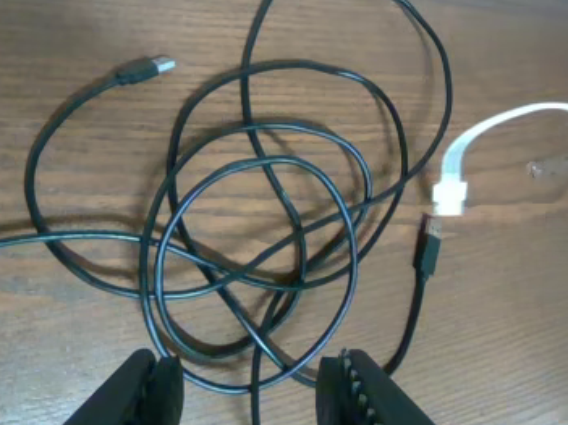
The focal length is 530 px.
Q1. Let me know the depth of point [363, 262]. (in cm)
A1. 36.5 cm

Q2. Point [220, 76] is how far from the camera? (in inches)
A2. 13.2 in

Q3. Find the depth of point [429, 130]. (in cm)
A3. 41.5 cm

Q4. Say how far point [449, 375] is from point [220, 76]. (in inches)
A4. 10.4 in

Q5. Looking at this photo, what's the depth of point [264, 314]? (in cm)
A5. 32.4 cm

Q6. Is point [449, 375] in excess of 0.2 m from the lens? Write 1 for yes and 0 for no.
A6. 1

